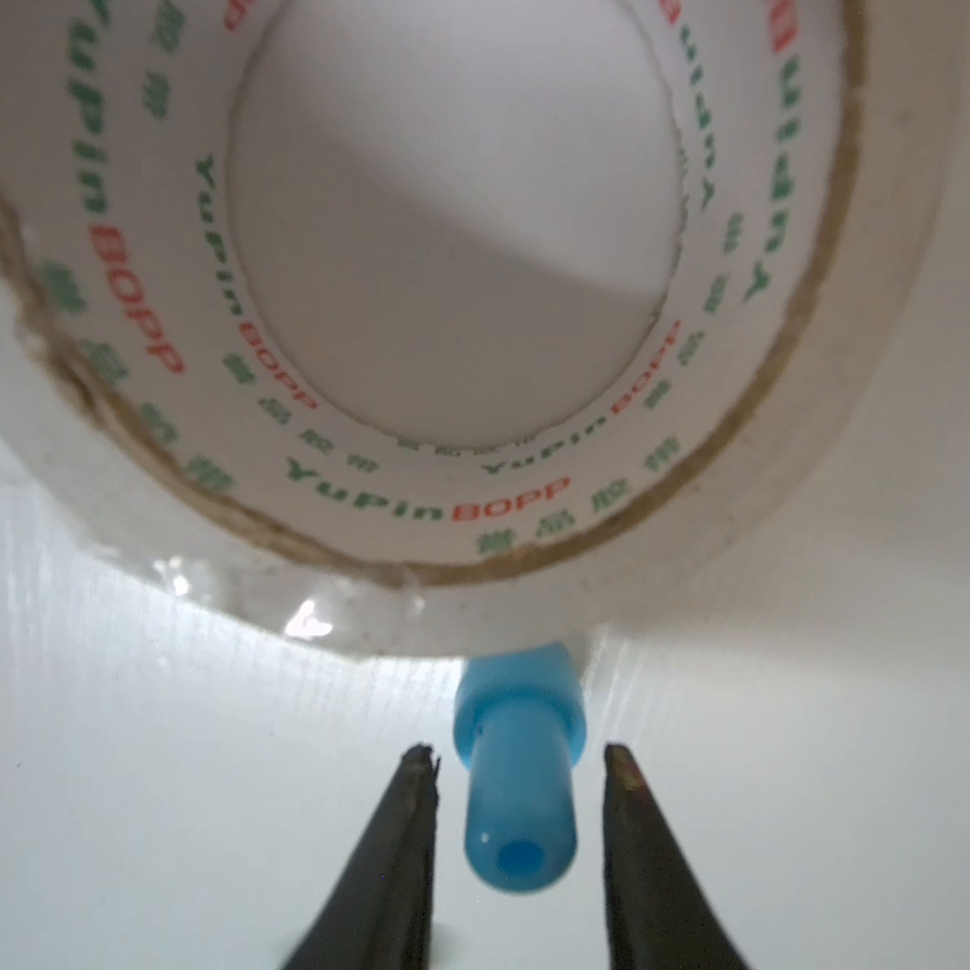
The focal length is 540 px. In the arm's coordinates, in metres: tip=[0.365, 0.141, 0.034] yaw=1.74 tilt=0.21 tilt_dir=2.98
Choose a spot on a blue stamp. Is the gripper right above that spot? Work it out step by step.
Blue stamp: pixel (516, 788)
Going straight down, the gripper lands at: (523, 785)
Offset right in the picture: about -0.002 m
Offset up in the picture: about 0.011 m
Picture right, in the arm's axes = (cos(yaw), sin(yaw)) = (cos(1.74), sin(1.74)) = (-0.168, 0.986)
Picture up, in the arm's axes = (-sin(yaw), cos(yaw)) = (-0.986, -0.168)
Move = offset right * picture right + offset up * picture up = -0.002 * (-0.168, 0.986) + 0.011 * (-0.986, -0.168) = (-0.011, -0.004) m
New position = tip + move = (0.365, 0.141) + (-0.011, -0.004) = (0.354, 0.137) m
Distance to move = sqrt((-0.011)^2 + (-0.004)^2) = 0.012 m
Lined up (within 0.02 m)? 0.012 < 0.02, so yes
